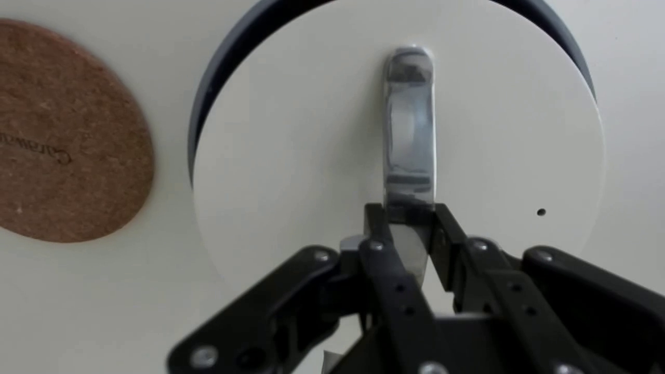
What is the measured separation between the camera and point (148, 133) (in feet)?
1.002

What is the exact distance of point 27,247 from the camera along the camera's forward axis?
357mm

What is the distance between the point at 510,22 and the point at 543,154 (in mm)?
65

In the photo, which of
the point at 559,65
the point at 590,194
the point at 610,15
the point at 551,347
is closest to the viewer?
the point at 551,347

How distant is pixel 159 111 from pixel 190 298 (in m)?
0.190

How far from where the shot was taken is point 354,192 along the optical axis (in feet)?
0.646

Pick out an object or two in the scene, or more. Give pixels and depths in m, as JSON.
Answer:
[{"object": "white lid", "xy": [285, 155], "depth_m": 0.190}]

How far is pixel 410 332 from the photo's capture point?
80 mm

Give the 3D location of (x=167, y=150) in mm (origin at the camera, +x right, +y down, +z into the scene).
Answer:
(-139, -30, 315)

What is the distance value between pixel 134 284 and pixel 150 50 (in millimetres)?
226

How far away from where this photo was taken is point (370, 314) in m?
0.105

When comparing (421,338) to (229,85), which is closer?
(421,338)

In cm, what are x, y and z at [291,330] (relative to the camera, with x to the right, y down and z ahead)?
(-1.2, 3.8, 10.2)

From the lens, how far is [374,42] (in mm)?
168

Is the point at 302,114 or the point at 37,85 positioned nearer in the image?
the point at 302,114

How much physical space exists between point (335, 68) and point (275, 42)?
2.9 cm

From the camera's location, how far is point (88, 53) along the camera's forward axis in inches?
10.92

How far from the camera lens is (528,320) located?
0.085 metres
